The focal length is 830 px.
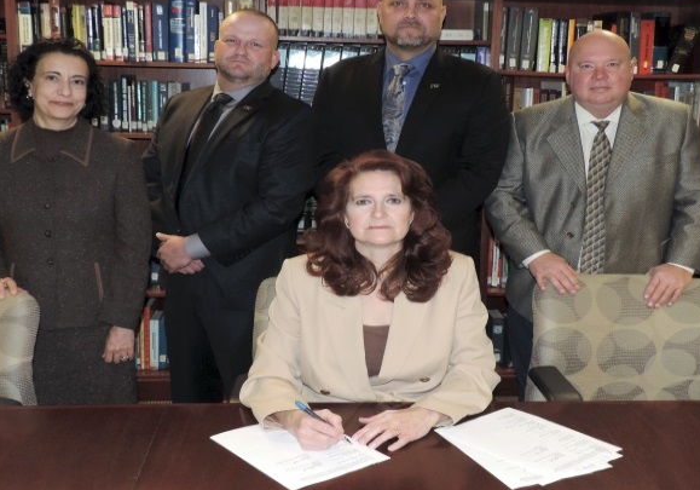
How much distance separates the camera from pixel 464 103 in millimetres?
3046

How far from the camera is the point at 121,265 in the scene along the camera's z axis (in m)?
2.65

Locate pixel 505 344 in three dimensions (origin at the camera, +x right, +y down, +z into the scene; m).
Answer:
(0.83, 0.53, 4.44)

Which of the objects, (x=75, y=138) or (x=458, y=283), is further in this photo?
(x=75, y=138)

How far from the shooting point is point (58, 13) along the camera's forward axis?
397 centimetres

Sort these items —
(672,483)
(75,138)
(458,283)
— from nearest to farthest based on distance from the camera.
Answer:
(672,483) < (458,283) < (75,138)

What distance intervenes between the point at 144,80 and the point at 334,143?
5.13 feet

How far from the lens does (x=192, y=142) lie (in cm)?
300

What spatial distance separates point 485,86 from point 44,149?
1.56 meters

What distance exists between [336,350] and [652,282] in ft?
3.16

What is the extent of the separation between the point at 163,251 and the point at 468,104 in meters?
1.22

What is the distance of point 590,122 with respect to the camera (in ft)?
9.33

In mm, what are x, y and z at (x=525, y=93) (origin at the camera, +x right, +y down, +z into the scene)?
(892, -769, 4243)

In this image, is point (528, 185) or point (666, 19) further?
point (666, 19)

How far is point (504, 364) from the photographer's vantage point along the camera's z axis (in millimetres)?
4459

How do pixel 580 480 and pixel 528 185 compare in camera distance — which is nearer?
pixel 580 480

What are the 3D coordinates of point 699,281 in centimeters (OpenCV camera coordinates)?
(101, 10, 242)

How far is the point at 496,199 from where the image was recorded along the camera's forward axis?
2.92 metres

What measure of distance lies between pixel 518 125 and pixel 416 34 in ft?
1.68

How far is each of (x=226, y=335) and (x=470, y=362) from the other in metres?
1.17

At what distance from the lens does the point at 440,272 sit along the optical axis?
2.17 meters

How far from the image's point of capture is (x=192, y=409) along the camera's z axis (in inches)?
73.6

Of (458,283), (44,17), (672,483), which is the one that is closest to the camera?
(672,483)
